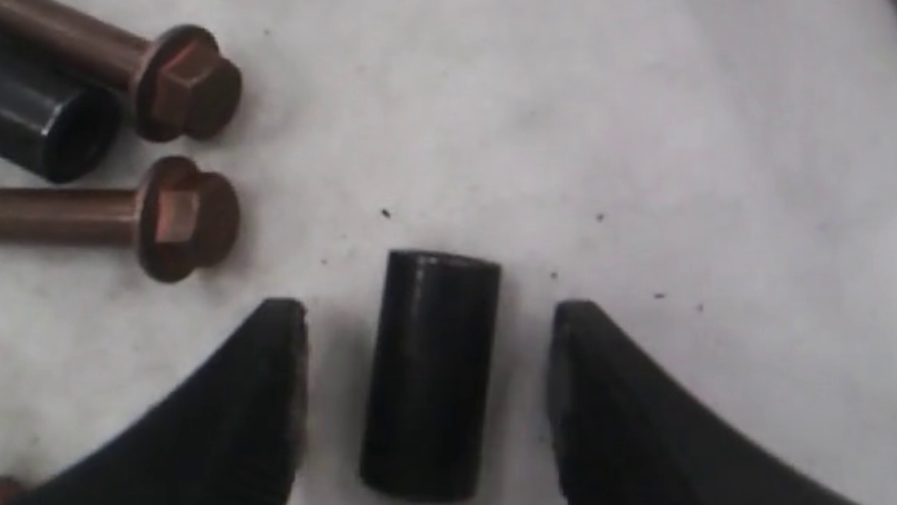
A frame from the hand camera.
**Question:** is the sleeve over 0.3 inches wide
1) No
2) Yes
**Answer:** 2) Yes

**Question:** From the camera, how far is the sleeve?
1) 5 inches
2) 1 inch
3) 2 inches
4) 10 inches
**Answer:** 1) 5 inches

